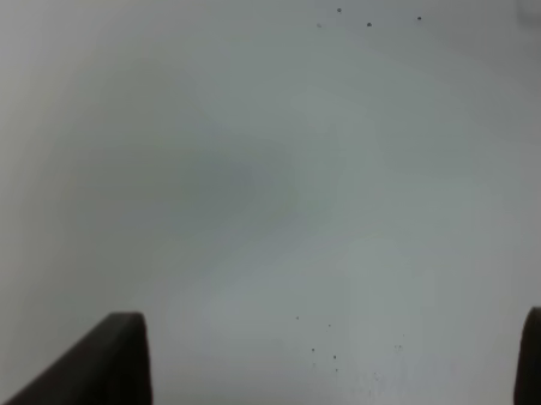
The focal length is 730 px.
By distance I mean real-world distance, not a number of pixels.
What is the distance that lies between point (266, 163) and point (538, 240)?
0.516 feet

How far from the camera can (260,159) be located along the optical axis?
0.430 m

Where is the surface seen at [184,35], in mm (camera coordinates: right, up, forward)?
(-57, 111, 484)

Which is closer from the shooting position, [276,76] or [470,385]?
[470,385]

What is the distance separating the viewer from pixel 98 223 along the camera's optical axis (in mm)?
416

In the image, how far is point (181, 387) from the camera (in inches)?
14.40

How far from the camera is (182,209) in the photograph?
417 millimetres

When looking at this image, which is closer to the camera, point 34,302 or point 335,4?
point 34,302

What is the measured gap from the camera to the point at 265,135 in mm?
438

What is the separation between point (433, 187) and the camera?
41.2cm

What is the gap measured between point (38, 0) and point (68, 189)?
0.160m

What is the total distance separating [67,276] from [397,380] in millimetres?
182

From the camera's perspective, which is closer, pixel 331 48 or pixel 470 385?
pixel 470 385

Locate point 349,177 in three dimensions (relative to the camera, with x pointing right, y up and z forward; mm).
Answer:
(46, 14, 419)

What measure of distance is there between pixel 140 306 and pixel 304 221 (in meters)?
0.098

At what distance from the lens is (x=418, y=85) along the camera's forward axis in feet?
1.473

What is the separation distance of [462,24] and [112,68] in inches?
9.03

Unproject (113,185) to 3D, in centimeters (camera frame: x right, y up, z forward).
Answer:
(-9.1, 1.0, 42.8)

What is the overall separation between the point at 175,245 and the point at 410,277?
129mm

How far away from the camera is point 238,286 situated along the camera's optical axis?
39.0cm

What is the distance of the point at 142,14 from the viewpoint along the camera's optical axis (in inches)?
19.51
